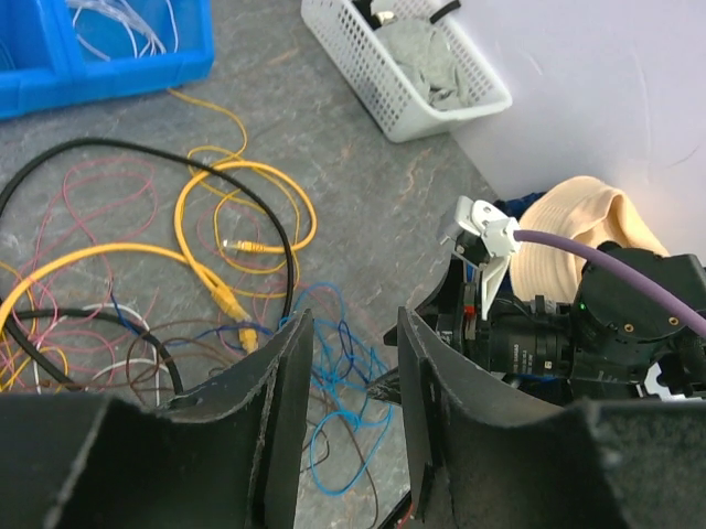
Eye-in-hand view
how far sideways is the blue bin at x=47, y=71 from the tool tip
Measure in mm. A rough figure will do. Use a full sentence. Taken left-right from the claw, the blue bin at x=47, y=71 is located 260 millimetres left.
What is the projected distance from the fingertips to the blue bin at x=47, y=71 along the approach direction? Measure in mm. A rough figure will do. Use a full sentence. Only counting the approach direction, the blue bin at x=47, y=71 is forward of the fingertip plane by 276 millimetres.
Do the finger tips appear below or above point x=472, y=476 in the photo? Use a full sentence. The finger tips appear above point x=472, y=476 in the photo.
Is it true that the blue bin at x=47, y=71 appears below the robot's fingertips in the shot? No.
